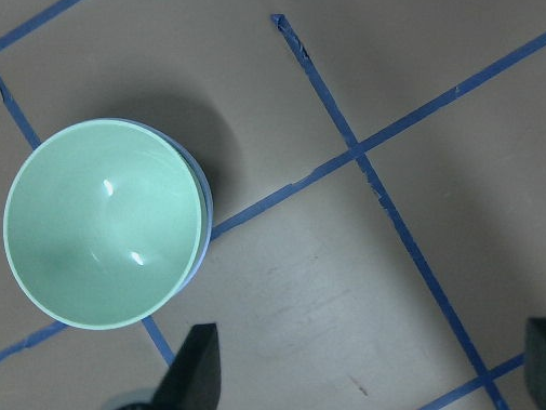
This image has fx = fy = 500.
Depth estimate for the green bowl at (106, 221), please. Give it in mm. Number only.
429

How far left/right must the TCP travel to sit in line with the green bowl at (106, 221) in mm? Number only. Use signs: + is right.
-205

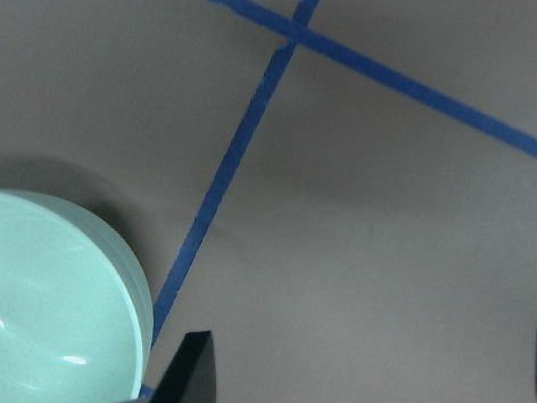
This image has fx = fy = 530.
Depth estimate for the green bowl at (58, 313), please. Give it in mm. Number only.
312

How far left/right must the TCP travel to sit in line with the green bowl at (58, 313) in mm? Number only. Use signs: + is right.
-175

